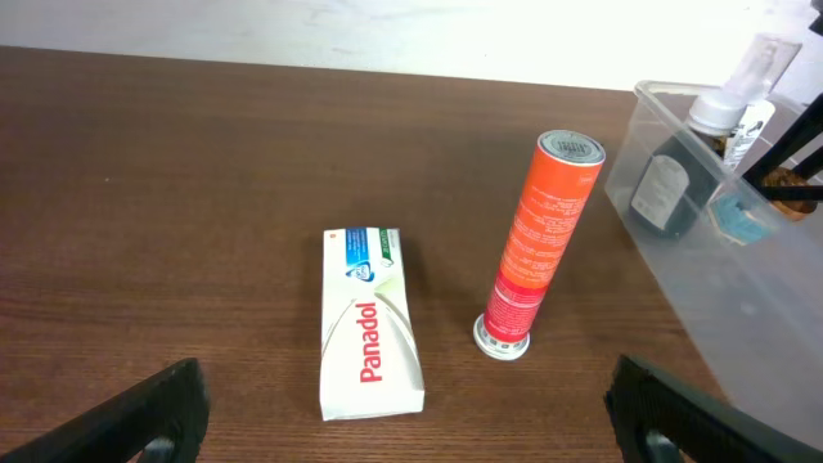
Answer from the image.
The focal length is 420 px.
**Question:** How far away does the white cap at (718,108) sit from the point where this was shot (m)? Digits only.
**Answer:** 0.323

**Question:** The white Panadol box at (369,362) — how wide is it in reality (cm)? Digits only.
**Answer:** 4.7

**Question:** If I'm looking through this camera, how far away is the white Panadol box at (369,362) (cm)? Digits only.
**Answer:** 21.1

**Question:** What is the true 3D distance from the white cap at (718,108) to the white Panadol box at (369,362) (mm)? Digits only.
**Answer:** 327

